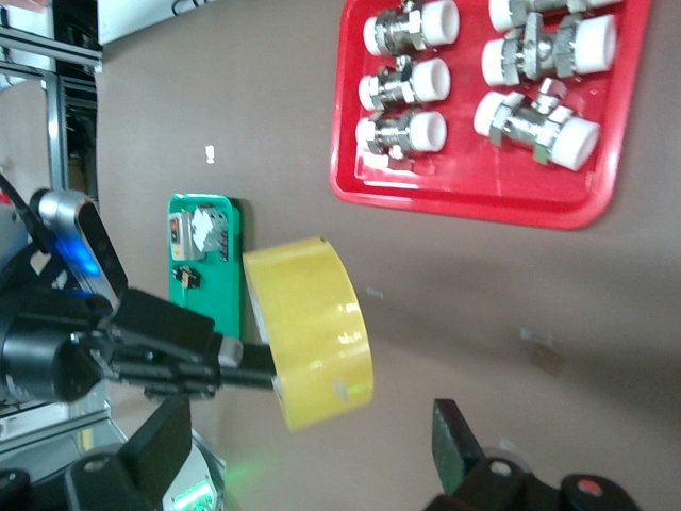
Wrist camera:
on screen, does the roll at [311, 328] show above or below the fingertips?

Above

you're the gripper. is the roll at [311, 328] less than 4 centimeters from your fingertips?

No

